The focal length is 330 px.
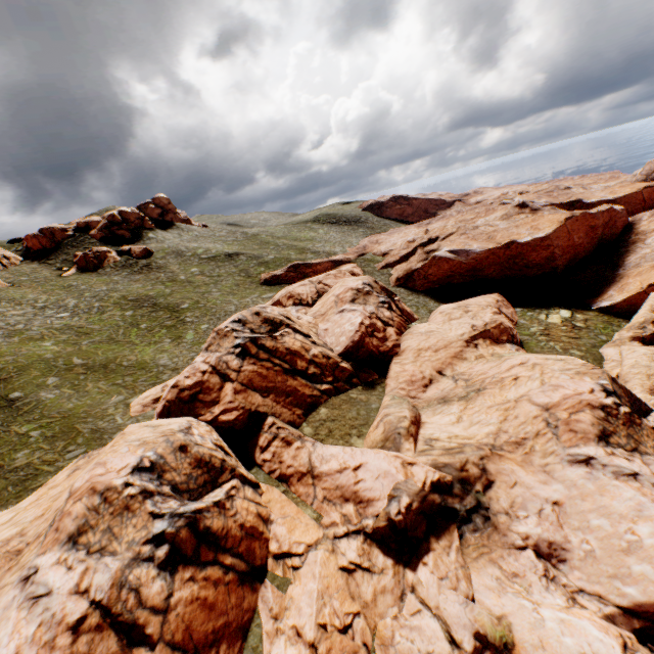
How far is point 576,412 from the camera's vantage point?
790 inches

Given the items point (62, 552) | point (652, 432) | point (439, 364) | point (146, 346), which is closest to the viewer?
point (62, 552)

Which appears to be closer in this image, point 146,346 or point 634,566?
point 634,566

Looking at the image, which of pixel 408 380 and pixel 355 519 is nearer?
pixel 355 519

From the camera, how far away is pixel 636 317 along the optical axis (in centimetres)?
3531

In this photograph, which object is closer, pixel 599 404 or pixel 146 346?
pixel 599 404

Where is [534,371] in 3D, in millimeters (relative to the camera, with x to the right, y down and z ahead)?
(15272, 3265, 24016)

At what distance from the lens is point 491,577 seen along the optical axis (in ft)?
54.3

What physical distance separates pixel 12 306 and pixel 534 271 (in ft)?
245

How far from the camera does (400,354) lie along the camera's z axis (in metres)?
34.3

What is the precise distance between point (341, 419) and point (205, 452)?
1150 cm

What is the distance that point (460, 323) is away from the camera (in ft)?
119

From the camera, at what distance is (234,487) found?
1922cm

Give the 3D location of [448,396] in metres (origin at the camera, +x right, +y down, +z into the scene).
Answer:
(10.28, 5.94, 27.77)

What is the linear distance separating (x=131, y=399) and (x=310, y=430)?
1698 cm

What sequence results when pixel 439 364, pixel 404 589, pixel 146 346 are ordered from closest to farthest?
pixel 404 589 < pixel 439 364 < pixel 146 346

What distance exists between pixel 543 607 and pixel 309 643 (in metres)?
10.8

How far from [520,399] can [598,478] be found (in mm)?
6513

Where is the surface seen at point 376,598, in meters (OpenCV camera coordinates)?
(2.51, 13.73, 16.55)

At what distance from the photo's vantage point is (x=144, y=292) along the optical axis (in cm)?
5009

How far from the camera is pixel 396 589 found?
1662 cm

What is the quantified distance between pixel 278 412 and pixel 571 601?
19.9 metres

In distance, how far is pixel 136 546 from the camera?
1441cm
